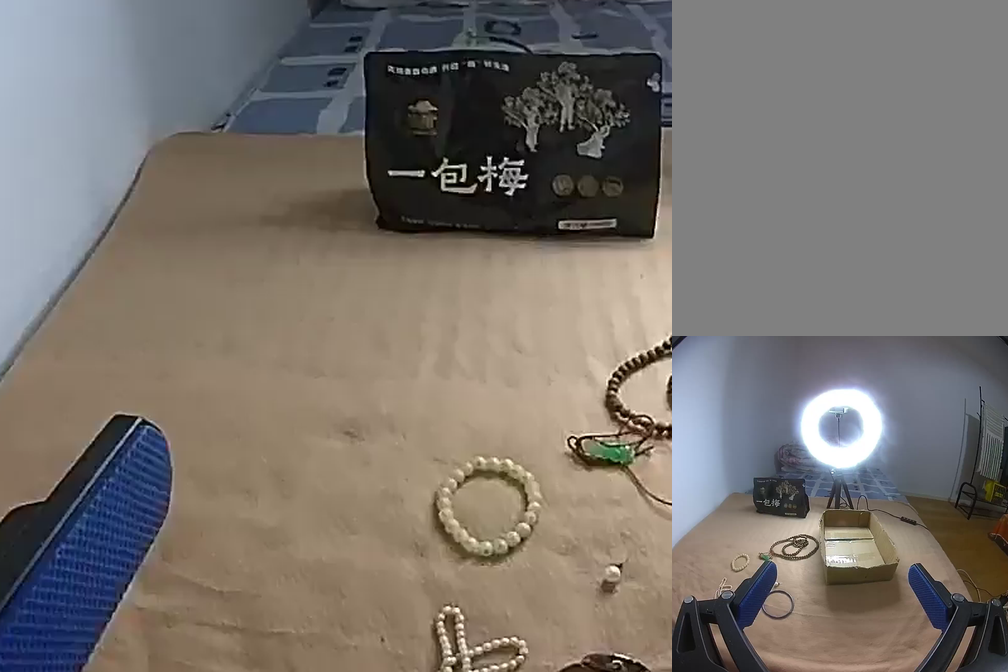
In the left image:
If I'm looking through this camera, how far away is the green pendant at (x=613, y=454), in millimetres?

412 millimetres

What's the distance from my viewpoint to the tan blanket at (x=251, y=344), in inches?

21.3 inches

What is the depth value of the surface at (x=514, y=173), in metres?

0.591 metres

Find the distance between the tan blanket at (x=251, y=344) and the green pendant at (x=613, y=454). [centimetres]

25.4 centimetres

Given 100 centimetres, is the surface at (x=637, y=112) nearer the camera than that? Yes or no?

yes

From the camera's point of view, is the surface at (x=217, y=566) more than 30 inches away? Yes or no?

no

